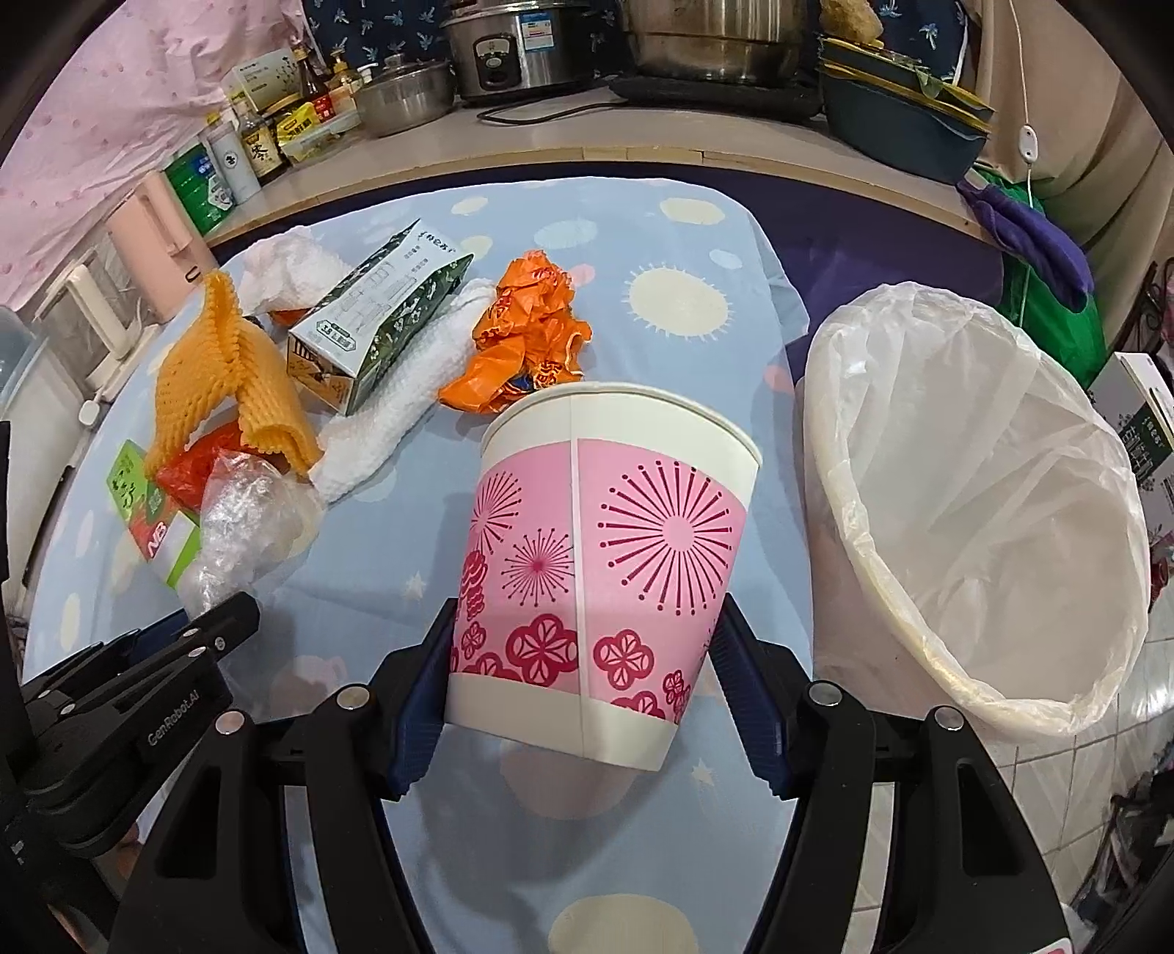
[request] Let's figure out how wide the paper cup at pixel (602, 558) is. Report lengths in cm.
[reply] 6.0 cm
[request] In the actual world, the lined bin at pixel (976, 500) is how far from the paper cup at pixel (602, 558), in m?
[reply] 0.351 m
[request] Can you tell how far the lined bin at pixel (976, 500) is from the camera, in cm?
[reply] 26.3 cm
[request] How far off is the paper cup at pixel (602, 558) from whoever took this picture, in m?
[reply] 0.089 m
